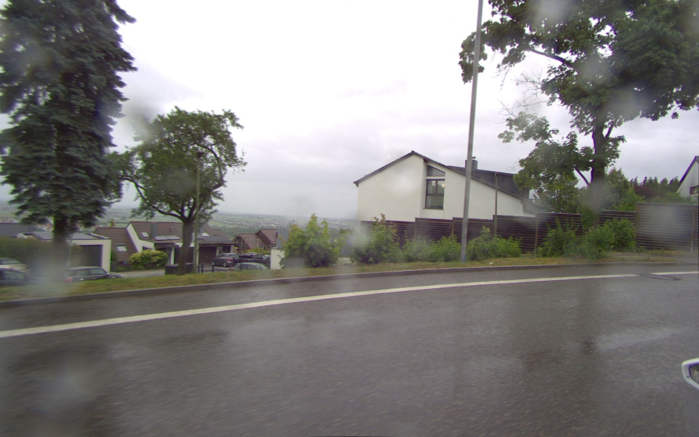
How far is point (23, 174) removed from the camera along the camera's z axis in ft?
32.8

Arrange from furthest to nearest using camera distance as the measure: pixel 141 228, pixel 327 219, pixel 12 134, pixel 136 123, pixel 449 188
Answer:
1. pixel 141 228
2. pixel 449 188
3. pixel 136 123
4. pixel 12 134
5. pixel 327 219

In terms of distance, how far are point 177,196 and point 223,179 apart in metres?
2.02

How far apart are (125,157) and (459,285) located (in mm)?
15068

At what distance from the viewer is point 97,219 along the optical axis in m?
11.4

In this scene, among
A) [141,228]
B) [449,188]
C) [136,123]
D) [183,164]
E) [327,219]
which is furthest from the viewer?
[141,228]

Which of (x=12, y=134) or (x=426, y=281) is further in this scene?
(x=12, y=134)

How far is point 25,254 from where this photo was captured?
82.5 feet

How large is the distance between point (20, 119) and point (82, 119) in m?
1.40

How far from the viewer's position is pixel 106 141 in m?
11.5

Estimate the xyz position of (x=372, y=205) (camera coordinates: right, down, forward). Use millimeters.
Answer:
(1617, -1212, 28758)

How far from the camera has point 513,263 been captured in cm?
1005

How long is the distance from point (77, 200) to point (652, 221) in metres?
23.2

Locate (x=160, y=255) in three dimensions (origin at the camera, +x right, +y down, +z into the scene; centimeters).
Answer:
(-2061, 354, 3847)

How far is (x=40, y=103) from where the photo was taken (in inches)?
393

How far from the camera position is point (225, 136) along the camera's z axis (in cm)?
1460

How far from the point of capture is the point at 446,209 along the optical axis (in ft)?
85.1

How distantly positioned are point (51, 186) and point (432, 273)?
11.0 m

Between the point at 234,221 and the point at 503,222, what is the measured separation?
5165 cm

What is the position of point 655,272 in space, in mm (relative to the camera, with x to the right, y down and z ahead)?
(8152, 1318, 9624)

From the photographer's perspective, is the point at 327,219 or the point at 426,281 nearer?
the point at 426,281

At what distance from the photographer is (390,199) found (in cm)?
2781
